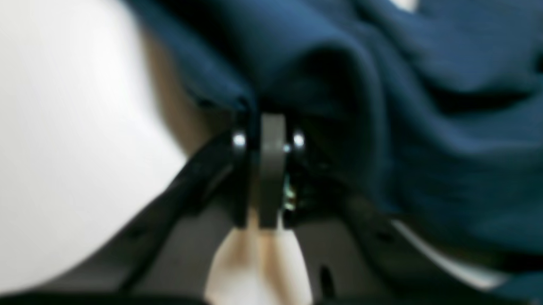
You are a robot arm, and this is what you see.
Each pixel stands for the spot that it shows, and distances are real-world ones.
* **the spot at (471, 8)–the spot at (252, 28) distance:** 0.167 m.
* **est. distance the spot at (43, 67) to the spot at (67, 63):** 0.011 m.
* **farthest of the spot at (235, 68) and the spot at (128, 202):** The spot at (128, 202).
